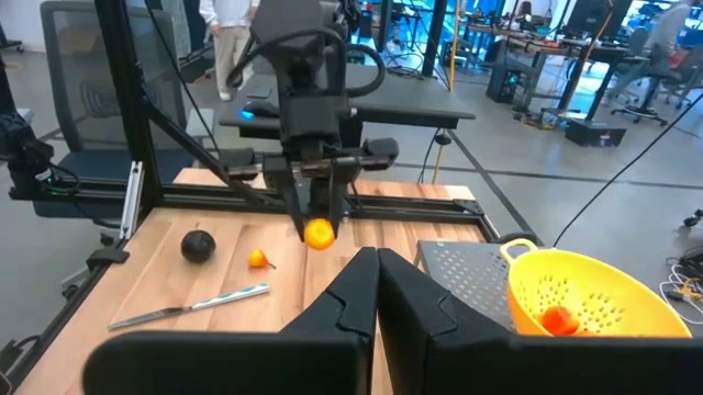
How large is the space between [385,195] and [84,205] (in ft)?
2.273

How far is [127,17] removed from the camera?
585 millimetres

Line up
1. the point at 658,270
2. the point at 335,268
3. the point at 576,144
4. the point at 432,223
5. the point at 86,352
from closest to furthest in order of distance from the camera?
the point at 86,352
the point at 335,268
the point at 432,223
the point at 658,270
the point at 576,144

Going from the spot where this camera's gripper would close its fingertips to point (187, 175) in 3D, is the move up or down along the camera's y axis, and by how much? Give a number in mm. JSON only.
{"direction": "up", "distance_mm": 80}

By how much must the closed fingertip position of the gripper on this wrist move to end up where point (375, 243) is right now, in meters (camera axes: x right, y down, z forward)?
(0.045, 0.071, 0.631)

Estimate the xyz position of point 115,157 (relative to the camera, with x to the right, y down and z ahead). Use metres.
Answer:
(-0.994, -0.182, 1.515)

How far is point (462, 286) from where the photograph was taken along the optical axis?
1.436ft

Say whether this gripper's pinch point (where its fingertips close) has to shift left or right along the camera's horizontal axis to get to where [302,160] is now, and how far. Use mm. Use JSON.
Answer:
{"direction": "left", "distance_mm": 58}

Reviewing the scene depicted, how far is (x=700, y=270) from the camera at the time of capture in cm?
213.0

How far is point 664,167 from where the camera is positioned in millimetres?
3634

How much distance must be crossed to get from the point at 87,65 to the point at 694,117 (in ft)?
23.160

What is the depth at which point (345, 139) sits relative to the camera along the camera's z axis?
1130 mm

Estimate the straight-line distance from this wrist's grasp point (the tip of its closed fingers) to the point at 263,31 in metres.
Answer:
0.281

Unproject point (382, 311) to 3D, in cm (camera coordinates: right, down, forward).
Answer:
(0.9, 2.8, 8.9)

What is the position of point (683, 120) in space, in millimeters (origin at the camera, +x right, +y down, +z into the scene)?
(4728, -1126, 4989)

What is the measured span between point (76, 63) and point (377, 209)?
142.2 centimetres

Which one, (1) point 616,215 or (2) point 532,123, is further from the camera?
(2) point 532,123

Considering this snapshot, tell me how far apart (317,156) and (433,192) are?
62.9 cm

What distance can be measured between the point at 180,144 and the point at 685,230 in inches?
135.13

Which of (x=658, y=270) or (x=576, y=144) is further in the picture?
(x=576, y=144)

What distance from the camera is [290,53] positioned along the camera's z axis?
0.323 metres

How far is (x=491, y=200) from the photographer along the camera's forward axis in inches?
107.79

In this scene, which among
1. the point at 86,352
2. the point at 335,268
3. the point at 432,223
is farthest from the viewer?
the point at 432,223

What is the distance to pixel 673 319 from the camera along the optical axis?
0.328 metres

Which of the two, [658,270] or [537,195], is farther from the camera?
[537,195]

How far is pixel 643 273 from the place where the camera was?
2144mm

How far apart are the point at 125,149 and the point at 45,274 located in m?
0.756
